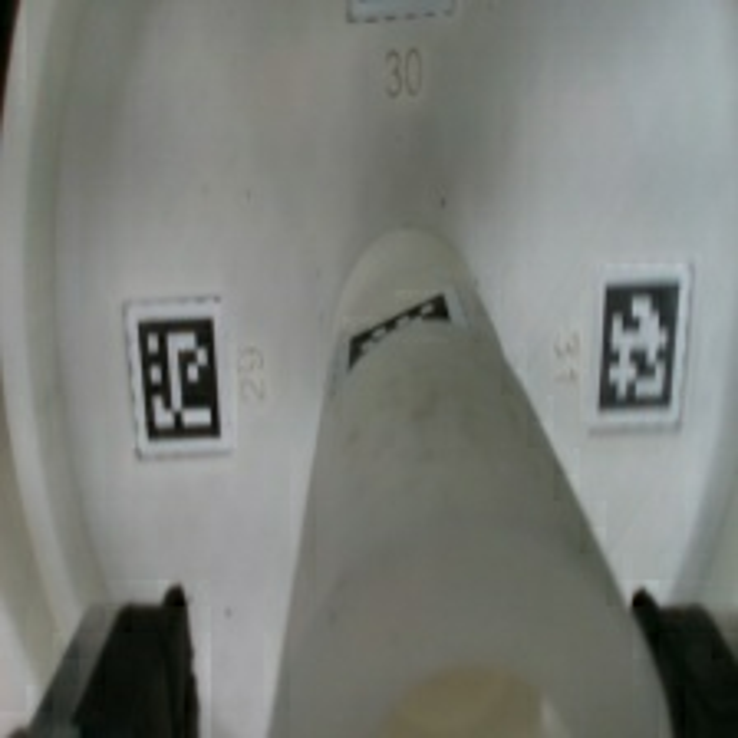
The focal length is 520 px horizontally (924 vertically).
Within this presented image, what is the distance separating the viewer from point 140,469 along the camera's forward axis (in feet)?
0.461

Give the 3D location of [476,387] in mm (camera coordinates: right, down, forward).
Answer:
(13, 2, 65)

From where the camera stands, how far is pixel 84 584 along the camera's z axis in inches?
5.54

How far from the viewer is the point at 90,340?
0.438 feet

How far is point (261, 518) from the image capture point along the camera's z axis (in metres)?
0.145

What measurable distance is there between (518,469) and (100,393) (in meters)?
0.119

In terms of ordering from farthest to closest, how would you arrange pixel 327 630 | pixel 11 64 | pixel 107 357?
1. pixel 107 357
2. pixel 11 64
3. pixel 327 630

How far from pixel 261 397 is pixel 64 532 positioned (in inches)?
2.14

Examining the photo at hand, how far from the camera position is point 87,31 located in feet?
0.400

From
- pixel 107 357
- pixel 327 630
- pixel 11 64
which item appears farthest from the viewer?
pixel 107 357

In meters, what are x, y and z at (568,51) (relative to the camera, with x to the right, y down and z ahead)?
(0.047, -0.043, 0.127)

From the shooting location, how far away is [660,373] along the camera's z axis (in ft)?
0.463

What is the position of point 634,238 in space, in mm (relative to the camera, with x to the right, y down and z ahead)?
(67, -18, 135)

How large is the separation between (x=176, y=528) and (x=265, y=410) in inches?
1.26

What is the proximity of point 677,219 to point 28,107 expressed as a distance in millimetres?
157

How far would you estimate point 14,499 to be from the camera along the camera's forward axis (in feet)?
0.446

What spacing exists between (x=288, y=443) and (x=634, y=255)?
0.095 meters

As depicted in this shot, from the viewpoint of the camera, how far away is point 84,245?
130 millimetres

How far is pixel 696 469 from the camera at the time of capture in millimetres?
145

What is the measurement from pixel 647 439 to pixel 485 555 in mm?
117

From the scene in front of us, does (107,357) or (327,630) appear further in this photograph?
(107,357)

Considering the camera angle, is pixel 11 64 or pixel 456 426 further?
pixel 11 64
